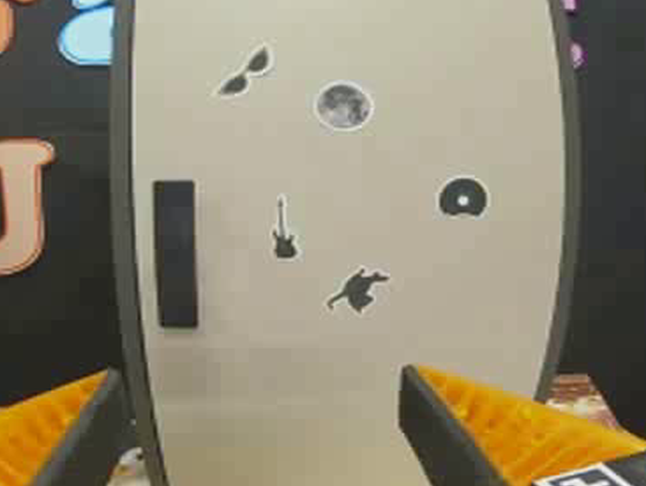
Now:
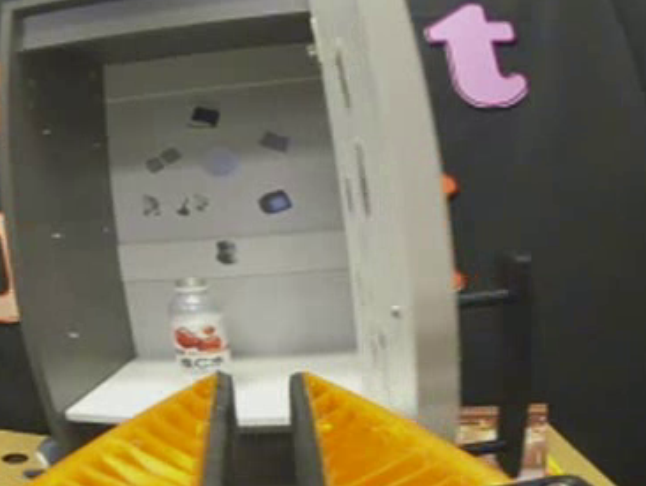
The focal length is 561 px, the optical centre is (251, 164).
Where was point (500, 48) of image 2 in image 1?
[563, 22]
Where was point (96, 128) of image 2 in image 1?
hidden
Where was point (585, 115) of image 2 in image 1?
[629, 95]
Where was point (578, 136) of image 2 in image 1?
[626, 119]
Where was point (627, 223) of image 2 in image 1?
out of view
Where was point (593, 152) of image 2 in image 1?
[639, 137]
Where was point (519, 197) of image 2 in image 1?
hidden
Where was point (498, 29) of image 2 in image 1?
out of view
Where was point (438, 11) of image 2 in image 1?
out of view
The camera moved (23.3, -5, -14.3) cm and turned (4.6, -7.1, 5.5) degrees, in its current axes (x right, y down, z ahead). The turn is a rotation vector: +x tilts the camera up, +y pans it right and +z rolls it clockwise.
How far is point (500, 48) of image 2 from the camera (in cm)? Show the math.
Same point in image 1: (563, 22)
Lens distortion: too large to triangulate
Depth by eye ≈ 117.4 cm
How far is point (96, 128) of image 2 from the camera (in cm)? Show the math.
Same point in image 1: hidden, so can't triangulate
Depth by eye ≈ 94.6 cm
